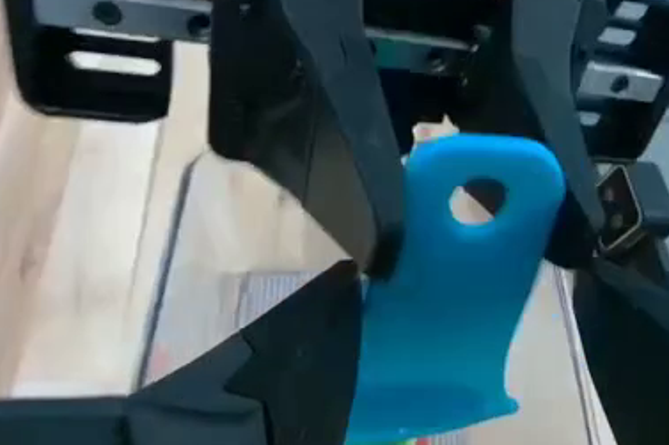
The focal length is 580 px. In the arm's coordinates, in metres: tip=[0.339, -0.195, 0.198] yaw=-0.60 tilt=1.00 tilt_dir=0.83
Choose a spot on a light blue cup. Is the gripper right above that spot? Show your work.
Light blue cup: pixel (453, 286)
Spot straight below the gripper: (468, 285)
Error right in the image ≈ -0.005 m
Error up in the image ≈ -0.003 m
Image right, in the arm's axes = (cos(yaw), sin(yaw)) = (cos(-0.60), sin(-0.60)) = (0.825, -0.565)
Image up, in the arm's axes = (-sin(yaw), cos(yaw)) = (0.565, 0.825)
Move = error right · image right + error up · image up = -0.005 · (0.825, -0.565) + (-0.003) · (0.565, 0.825) = (-0.006, 0.000) m
Target = tip + move = (0.339, -0.195) + (-0.006, 0.000) = (0.333, -0.195) m
Distance to move = √((-0.006)² + 0.000²) = 0.006 m
Lined up (within 0.02 m)? 0.006 < 0.02, so yes
